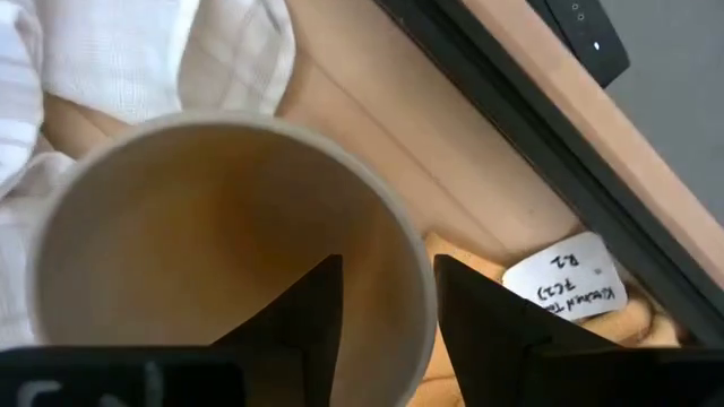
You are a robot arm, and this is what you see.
**Question:** At which pixel can you see the beige cup, and how far away, in centimetres?
**Answer:** (226,260), 14.7 cm

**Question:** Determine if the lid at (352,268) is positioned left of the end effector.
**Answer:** The camera can't see the lid from here.

